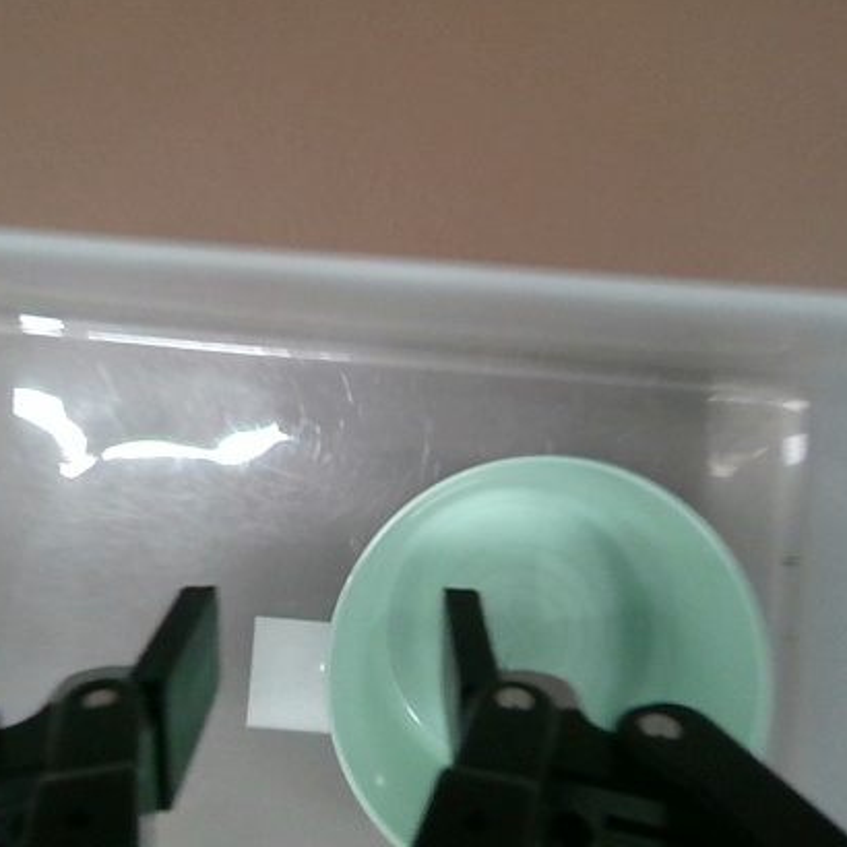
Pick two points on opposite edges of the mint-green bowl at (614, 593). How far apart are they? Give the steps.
Actual size: about 12.2 cm
Edge pixels: (329, 684), (743, 575)
Size in pixels = sqrt((743 - 329)^2 + (684 - 575)^2) = 428 px
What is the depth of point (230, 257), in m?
0.165
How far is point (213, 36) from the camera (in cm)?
27.3
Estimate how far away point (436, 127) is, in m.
0.271
